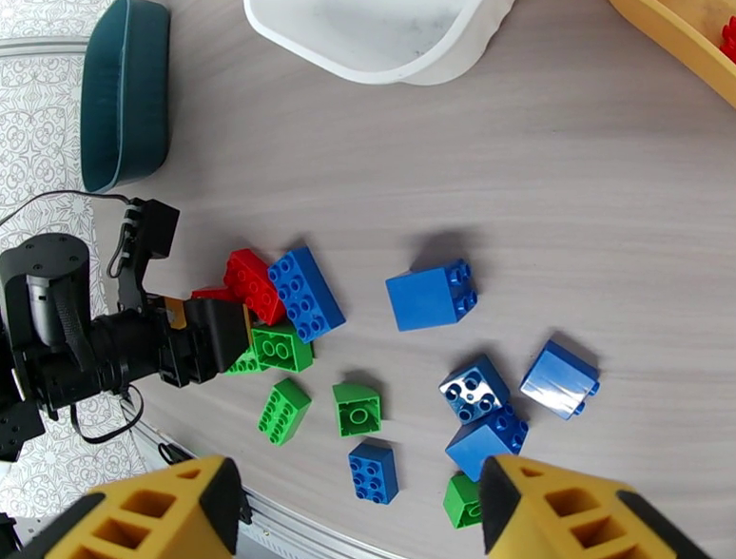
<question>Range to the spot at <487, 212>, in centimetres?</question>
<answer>22.1 cm</answer>
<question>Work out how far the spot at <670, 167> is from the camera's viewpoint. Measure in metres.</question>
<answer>0.156 m</answer>
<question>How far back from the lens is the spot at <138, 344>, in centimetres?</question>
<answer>26.3 cm</answer>
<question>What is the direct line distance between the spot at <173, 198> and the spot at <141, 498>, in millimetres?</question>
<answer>387 mm</answer>
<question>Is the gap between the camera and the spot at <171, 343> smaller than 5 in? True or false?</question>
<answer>False</answer>
